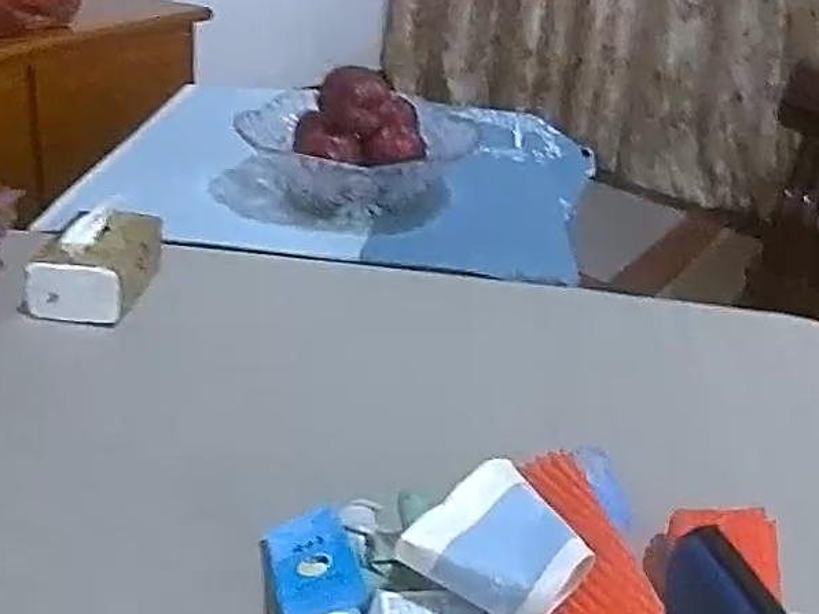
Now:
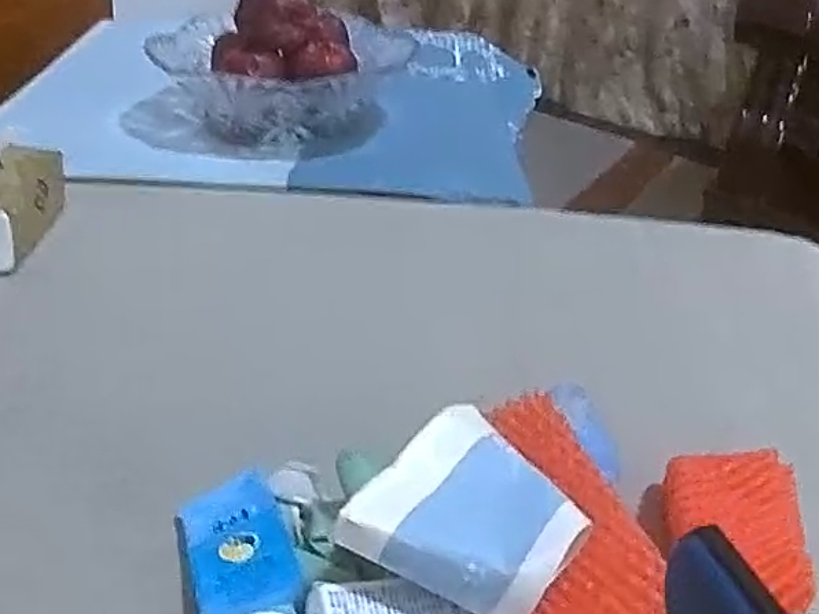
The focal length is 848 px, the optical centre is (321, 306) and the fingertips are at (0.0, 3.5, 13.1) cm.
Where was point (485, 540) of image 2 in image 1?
[511, 562]
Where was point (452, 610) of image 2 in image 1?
out of view
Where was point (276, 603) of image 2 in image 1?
[345, 607]
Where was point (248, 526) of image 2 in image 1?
[322, 549]
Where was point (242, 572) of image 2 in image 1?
[316, 583]
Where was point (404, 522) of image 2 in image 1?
[450, 546]
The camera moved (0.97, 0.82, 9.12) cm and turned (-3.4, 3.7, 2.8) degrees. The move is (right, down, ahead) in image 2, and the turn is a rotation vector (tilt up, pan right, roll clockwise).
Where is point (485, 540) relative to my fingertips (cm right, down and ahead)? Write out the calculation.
Match in image 1: (511, 562)
Lens distortion: too large to triangulate
Estimated depth ≈ 27.8 cm
Right of the camera ≈ 5.6 cm
Down from the camera ≈ 8.0 cm
From the fingertips = (right, down, depth) - fingertips = (5.6, 8.0, 27.8) - (0.0, 3.5, 13.1) = (5.6, 4.5, 14.7) cm
Between the fingers? no
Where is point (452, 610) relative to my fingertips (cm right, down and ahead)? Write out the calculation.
Match in image 1: out of view, so can't triangulate
Estimated depth ≈ 29.4 cm
Right of the camera ≈ 4.8 cm
Down from the camera ≈ 11.2 cm
From the fingertips = (right, down, depth) - fingertips = (4.8, 11.2, 29.4) - (0.0, 3.5, 13.1) = (4.8, 7.7, 16.3) cm
Between the fingers? no
